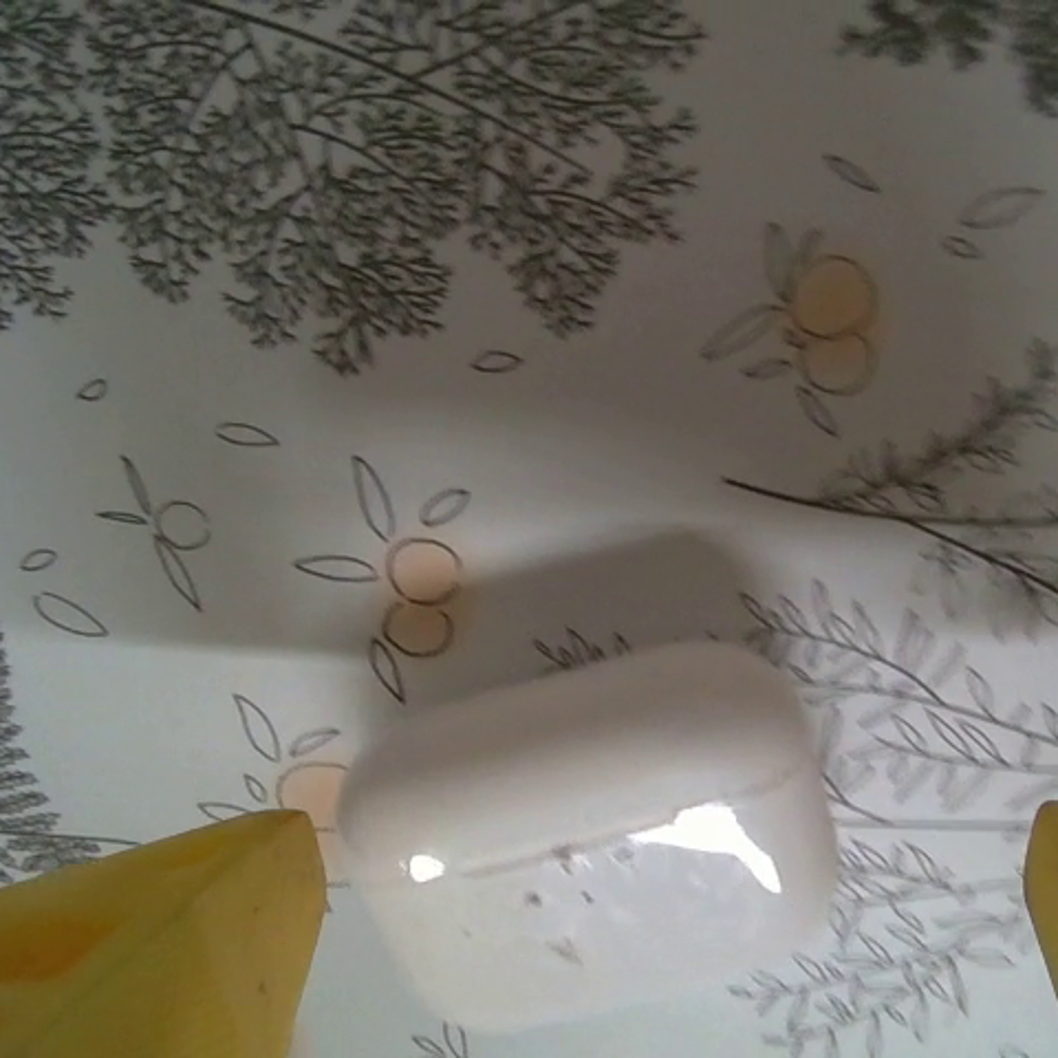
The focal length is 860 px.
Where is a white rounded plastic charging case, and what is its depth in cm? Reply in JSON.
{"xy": [591, 838], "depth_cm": 9.8}
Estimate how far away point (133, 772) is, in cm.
12.0
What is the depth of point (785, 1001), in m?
0.128
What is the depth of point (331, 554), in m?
0.112
